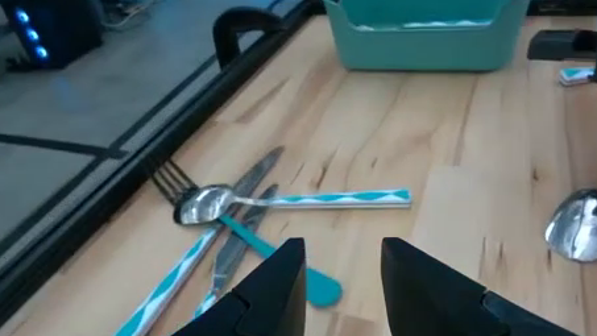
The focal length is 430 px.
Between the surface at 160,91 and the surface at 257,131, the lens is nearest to the surface at 257,131.
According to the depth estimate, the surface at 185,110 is 0.4 metres from the camera.
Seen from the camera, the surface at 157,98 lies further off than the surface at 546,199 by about 2.1 metres.
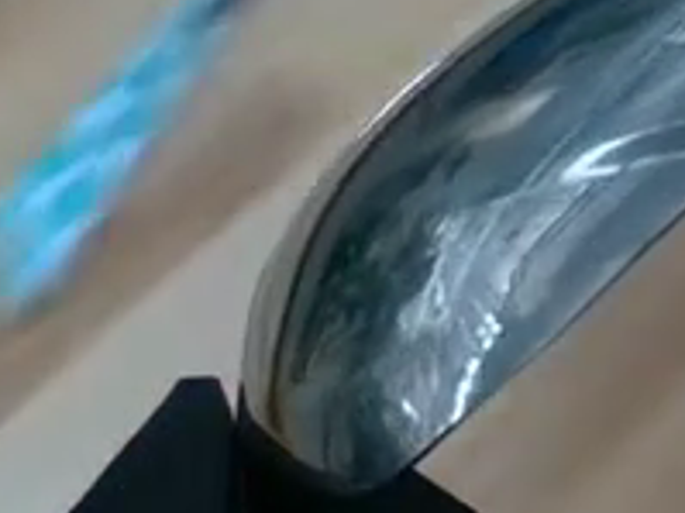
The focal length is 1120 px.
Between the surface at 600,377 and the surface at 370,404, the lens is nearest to the surface at 370,404.
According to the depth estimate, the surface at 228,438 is 0.1 metres from the camera.
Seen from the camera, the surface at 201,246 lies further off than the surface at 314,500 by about 0.3 metres.
